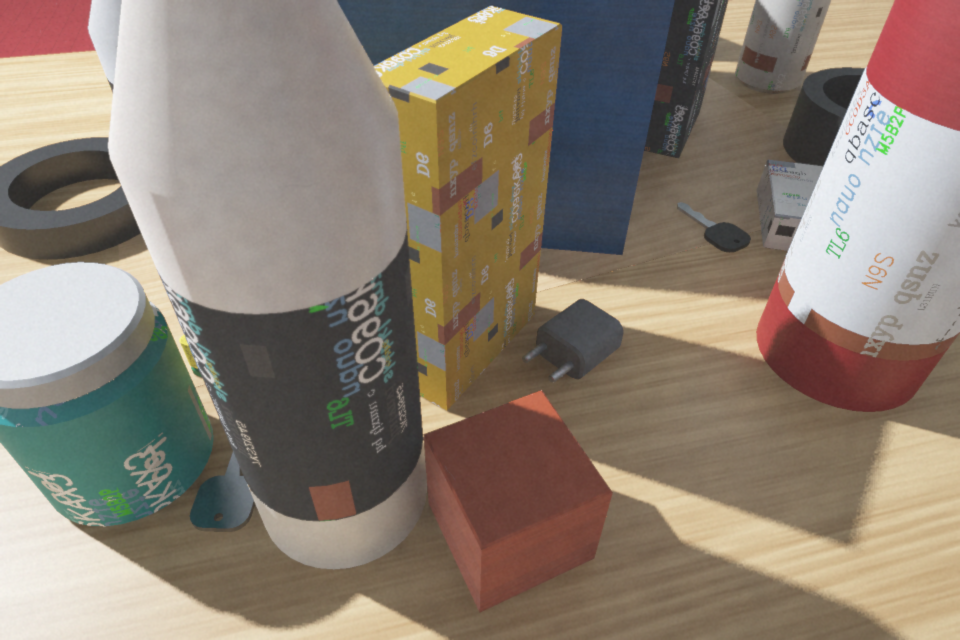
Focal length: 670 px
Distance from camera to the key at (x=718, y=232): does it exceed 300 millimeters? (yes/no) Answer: Yes
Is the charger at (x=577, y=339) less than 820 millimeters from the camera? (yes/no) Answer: Yes
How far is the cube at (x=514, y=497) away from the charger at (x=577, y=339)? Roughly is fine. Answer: I'd say 124 millimeters.
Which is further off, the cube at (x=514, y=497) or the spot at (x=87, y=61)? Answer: The spot at (x=87, y=61), by depth.
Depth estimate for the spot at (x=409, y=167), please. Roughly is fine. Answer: The depth is 254 millimeters.
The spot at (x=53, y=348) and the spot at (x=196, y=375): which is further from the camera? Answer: The more distant is the spot at (x=196, y=375).
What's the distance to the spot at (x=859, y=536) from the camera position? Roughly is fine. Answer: 298 millimeters.
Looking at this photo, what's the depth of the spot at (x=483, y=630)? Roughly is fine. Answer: 267 millimeters, roughly.
